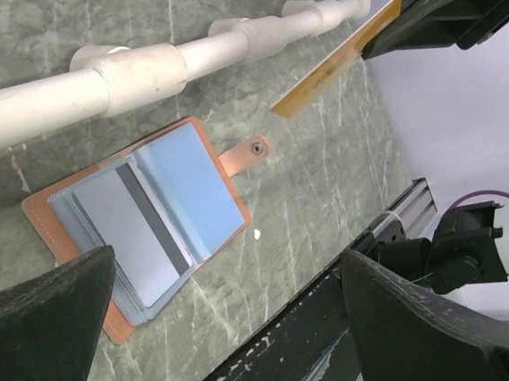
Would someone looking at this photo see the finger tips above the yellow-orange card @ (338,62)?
no
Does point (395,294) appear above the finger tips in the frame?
no
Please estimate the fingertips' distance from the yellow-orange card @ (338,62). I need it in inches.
5.4 in
